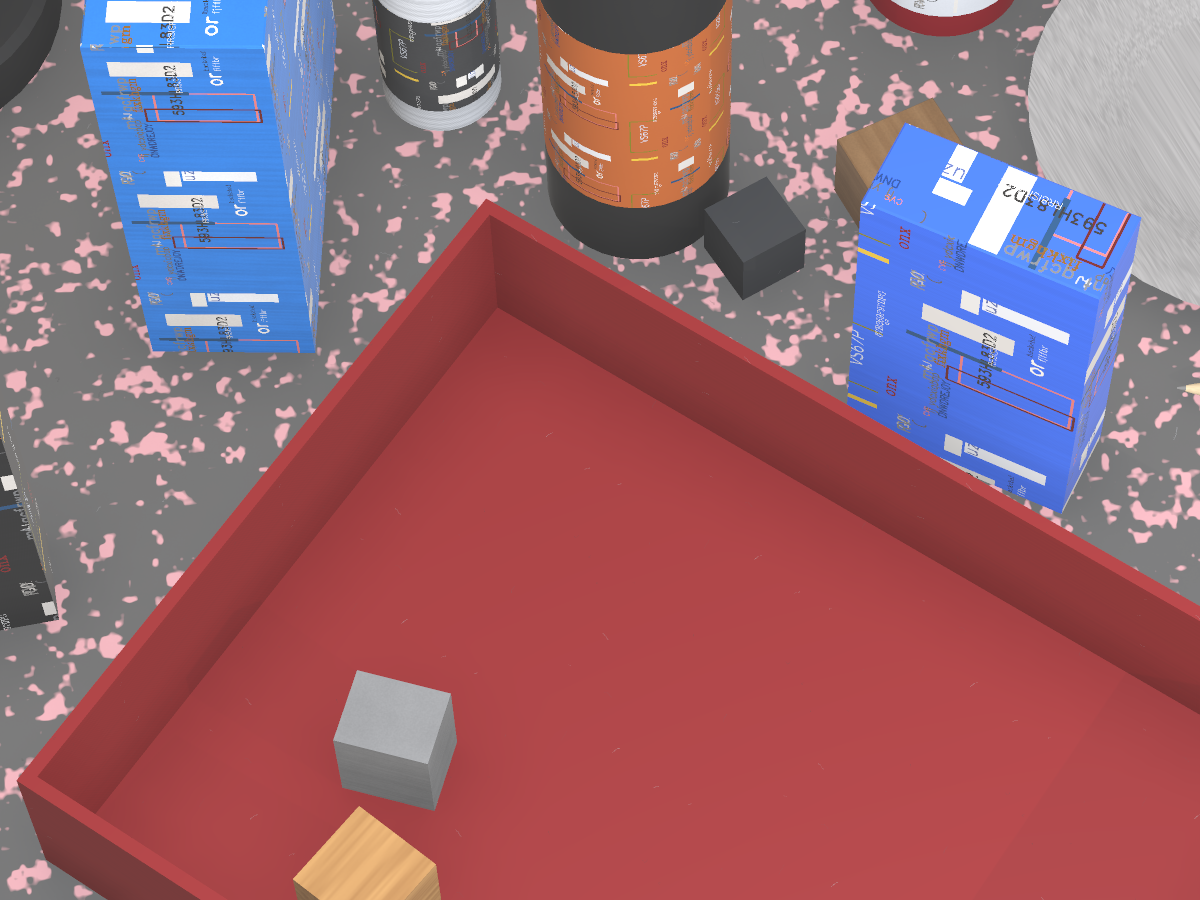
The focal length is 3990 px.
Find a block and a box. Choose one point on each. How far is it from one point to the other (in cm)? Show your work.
Block: at (754, 238), depth ≈ 161.4 cm
Box: at (218, 162), depth ≈ 150.1 cm
Gap in the image plane ≈ 20.7 cm
Depth gap = 161.4 - 150.1 = 11.3 cm
Straight-line distance = √(gap in the image plane² + depth gap²) = √(20.7² + 11.3²) = 23.6 cm
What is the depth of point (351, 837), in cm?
148.1
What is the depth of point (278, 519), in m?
1.539
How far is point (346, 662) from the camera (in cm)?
155.7
